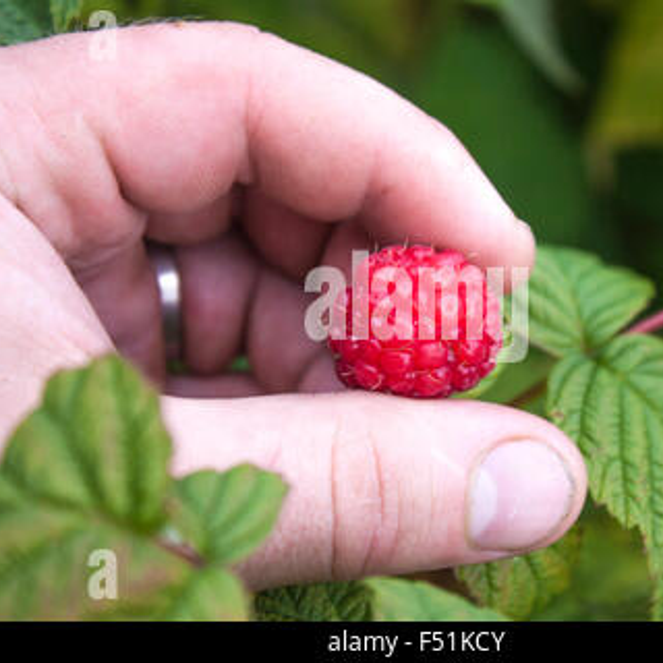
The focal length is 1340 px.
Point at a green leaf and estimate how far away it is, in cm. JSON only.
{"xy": [657, 450], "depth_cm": 17.7}
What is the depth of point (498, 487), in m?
0.159
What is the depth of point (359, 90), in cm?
18.2
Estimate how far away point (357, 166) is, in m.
0.187
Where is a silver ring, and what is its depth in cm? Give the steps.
Position in the image: (168, 297)
Edges: (160, 245), (177, 357)
Apparent span = sqrt((177 - 160)^2 + (357 - 245)^2) = 113 px
True span: about 1.8 cm
Distance = focal length * true span / apparent span = 1340 * 1.8 / 113 = 21.3 cm
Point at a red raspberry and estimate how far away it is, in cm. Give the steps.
Position in the image: (421, 334)
Edges: (330, 340), (498, 309)
Apparent span = sqrt((498 - 330)^2 + (340 - 309)^2) = 171 px
True span: about 2.1 cm
Distance = focal length * true span / apparent span = 1340 * 2.1 / 171 = 16.5 cm
